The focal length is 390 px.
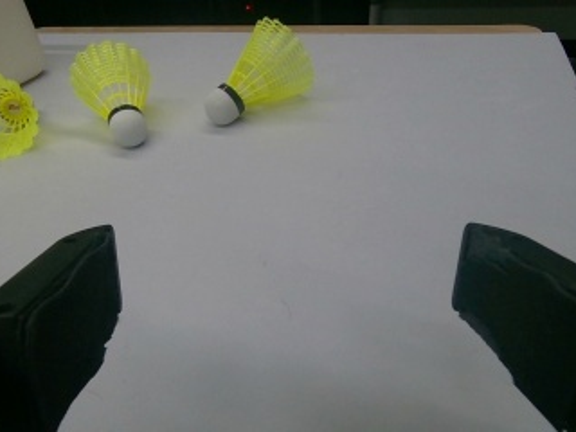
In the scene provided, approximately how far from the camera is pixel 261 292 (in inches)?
6.83

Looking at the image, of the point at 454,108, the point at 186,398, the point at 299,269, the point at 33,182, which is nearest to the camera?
the point at 186,398

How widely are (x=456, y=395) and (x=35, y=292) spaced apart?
0.133 metres

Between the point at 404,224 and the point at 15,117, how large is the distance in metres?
0.299

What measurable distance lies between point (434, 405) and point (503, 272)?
0.073 m

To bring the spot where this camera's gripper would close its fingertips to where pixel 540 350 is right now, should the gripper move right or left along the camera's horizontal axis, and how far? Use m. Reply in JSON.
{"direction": "right", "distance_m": 0.048}

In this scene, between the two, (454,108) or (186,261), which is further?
(454,108)

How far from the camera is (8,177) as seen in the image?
0.262 metres

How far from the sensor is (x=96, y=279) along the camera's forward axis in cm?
7.6

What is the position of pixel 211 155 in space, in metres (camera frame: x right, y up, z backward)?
(-0.053, 0.041, -0.265)

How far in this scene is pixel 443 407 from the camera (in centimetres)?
13.4

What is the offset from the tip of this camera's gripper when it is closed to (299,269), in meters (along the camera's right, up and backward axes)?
(0.006, -0.018, -0.071)

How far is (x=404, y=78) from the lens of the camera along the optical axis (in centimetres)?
34.0

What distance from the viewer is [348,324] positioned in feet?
0.523

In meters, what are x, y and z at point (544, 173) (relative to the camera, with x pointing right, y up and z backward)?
(0.141, 0.023, -0.229)

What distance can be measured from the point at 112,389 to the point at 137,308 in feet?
0.121

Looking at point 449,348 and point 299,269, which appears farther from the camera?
point 299,269

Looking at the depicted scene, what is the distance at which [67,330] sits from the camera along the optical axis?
6.5 centimetres

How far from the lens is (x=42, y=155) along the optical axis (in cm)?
28.2

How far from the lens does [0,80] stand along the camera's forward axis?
10.99 inches

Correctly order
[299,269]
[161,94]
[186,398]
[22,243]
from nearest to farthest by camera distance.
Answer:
[186,398]
[299,269]
[22,243]
[161,94]

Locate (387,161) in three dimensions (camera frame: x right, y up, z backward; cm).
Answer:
(6.1, 3.4, -24.7)

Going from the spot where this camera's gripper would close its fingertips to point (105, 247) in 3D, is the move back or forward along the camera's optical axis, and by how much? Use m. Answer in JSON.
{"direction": "back", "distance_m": 0.032}

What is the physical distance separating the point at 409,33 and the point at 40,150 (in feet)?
1.253

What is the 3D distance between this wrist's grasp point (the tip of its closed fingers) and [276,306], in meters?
0.064

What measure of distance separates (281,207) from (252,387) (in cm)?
10.3
